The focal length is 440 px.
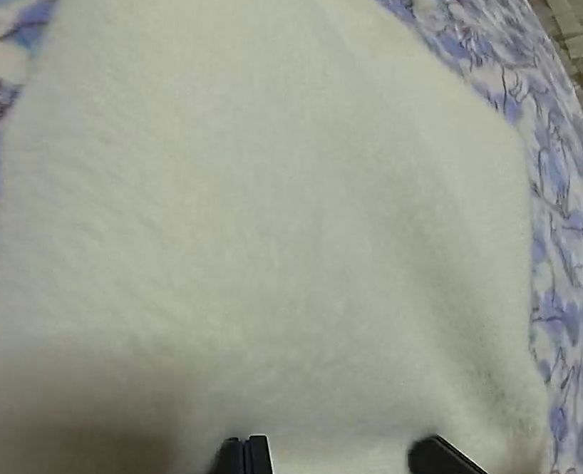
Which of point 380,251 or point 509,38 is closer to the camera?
point 380,251

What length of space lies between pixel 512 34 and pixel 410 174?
1.393 feet

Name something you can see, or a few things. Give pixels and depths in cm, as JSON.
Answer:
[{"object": "white fleece garment", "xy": [253, 199], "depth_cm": 17.8}]

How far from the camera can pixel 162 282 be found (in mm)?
152

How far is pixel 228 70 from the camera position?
7.64 inches

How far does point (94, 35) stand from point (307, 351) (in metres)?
0.171

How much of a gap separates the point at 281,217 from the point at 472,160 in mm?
156

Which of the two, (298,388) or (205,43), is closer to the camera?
(298,388)

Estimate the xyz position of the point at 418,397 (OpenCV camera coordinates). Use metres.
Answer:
(0.061, 0.072, 0.191)

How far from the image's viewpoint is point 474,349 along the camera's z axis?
0.215 meters

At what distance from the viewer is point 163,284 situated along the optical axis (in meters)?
0.152

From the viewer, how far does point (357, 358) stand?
179 mm

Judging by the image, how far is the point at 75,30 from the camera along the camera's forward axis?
177 mm

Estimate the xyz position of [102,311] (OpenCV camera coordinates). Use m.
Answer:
(-0.066, 0.024, 0.143)

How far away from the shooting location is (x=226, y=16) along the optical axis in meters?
0.204

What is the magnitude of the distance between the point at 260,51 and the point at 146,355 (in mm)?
153

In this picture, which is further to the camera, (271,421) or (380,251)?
(380,251)

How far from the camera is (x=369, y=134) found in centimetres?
21.9
